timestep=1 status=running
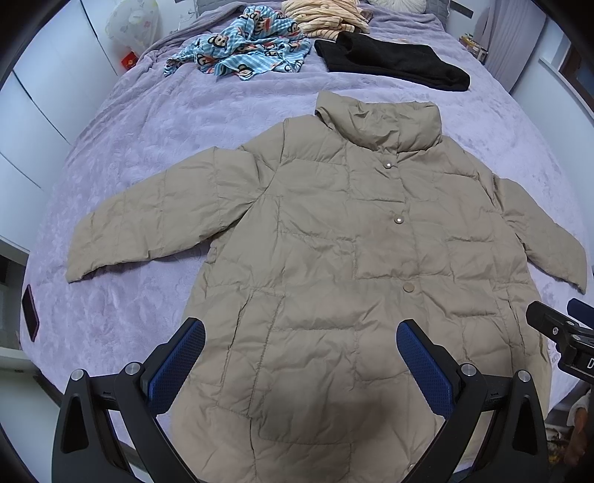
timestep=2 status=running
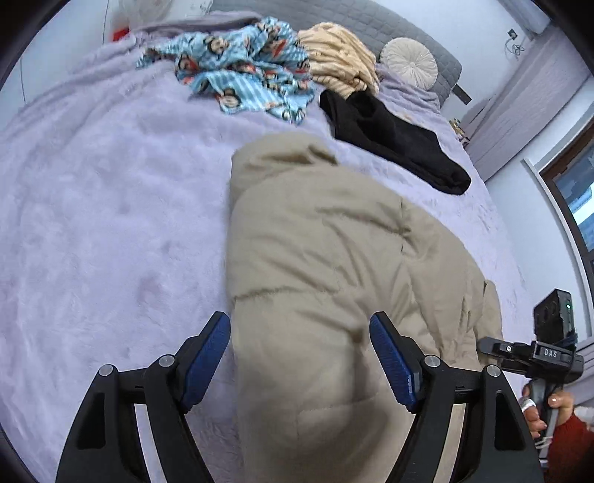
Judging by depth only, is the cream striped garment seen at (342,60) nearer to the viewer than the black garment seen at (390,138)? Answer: no
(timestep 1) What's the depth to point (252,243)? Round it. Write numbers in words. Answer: thirty centimetres
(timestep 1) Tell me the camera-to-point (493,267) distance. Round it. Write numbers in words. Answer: twenty-six centimetres
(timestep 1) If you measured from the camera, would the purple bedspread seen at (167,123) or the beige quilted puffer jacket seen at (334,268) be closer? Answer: the beige quilted puffer jacket
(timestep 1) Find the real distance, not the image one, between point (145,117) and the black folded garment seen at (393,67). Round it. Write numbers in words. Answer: seventy-one centimetres
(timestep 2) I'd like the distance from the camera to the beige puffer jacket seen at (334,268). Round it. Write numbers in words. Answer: fourteen centimetres
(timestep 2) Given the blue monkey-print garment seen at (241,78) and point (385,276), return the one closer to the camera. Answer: point (385,276)
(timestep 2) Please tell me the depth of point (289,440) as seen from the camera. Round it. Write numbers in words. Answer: ten centimetres
